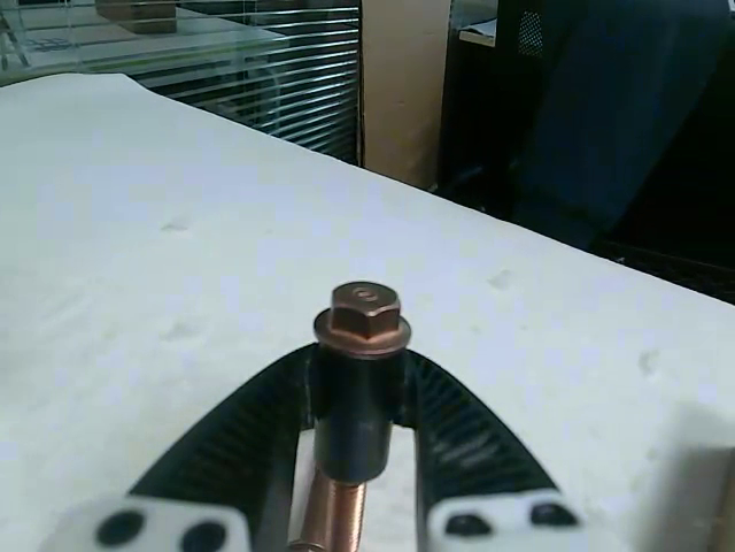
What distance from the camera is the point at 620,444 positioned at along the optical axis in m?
0.262

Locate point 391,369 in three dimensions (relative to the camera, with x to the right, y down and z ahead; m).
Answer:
(0.006, 0.023, 0.118)

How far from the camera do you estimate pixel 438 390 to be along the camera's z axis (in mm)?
113

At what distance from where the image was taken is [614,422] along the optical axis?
27.3 cm

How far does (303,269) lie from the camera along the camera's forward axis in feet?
1.181

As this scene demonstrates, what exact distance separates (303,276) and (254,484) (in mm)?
273

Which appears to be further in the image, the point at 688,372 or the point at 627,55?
the point at 627,55

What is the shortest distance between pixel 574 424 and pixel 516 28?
1.146ft

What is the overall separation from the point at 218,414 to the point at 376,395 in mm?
35

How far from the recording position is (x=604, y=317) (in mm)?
343

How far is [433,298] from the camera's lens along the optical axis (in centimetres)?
34.5

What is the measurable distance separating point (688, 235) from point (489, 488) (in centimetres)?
50.2

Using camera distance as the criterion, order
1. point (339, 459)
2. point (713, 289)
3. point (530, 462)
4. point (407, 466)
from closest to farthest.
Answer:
point (530, 462)
point (339, 459)
point (407, 466)
point (713, 289)

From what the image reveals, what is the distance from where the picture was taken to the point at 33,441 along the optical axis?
237 millimetres

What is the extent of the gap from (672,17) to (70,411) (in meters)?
0.454

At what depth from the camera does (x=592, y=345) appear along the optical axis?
319 millimetres

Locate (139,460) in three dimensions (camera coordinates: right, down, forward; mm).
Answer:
(-100, 87, 235)

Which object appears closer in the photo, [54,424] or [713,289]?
[54,424]

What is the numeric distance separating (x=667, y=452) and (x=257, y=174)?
367 mm

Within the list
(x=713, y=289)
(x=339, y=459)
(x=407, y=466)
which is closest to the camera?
(x=339, y=459)

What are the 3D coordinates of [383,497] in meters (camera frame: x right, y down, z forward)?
(0.009, 0.101, 0.230)

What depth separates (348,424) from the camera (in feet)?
0.400
